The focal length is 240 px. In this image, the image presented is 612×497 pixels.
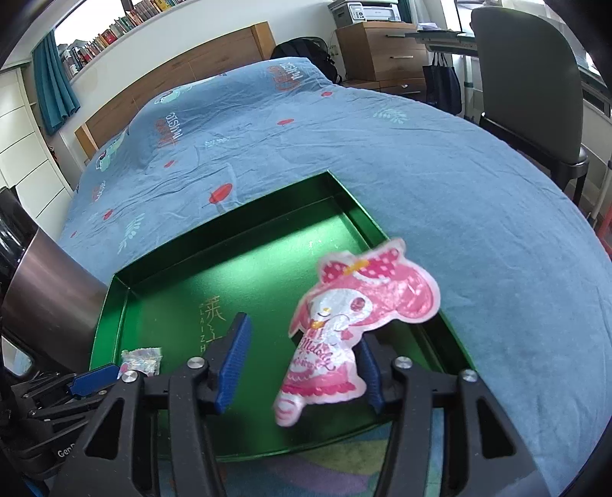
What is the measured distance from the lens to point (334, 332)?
10.1 centimetres

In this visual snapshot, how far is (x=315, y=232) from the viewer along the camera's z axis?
8.65 inches

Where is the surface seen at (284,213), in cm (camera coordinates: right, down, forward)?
(-1.5, -4.6, 24.9)

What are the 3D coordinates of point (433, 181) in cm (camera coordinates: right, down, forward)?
(14.2, -7.9, 21.0)

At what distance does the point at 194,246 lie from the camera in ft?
0.810

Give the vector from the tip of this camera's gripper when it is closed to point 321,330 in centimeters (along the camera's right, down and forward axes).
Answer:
(0.9, -0.3, -2.6)

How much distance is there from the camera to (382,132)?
12.77 inches

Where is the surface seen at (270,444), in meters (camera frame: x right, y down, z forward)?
(-0.017, 0.116, 0.110)

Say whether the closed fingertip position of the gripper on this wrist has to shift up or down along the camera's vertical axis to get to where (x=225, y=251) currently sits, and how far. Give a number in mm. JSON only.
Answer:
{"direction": "up", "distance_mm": 41}

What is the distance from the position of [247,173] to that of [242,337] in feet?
0.995

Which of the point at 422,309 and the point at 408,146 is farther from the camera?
the point at 408,146

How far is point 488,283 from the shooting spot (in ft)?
0.412

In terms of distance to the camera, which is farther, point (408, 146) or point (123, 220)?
point (123, 220)

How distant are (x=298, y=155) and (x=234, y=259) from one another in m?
0.204

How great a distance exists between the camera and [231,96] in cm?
75.9

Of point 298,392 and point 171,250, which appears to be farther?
point 171,250

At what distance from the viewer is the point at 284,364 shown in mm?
145

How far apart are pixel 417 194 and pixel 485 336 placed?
149 mm

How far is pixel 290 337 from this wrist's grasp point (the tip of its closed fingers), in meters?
0.030

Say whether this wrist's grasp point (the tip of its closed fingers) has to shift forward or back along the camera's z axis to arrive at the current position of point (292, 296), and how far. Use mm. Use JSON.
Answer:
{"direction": "forward", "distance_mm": 51}

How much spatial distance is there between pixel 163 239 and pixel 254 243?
161 mm

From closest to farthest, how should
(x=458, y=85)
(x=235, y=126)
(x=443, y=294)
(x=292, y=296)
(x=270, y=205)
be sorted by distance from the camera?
1. (x=443, y=294)
2. (x=292, y=296)
3. (x=270, y=205)
4. (x=235, y=126)
5. (x=458, y=85)

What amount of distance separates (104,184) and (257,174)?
43.74 inches

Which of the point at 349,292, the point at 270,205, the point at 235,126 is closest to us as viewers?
the point at 349,292

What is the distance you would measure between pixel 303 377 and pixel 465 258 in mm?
143

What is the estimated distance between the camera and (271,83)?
755mm

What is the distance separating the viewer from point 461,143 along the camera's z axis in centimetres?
24.9
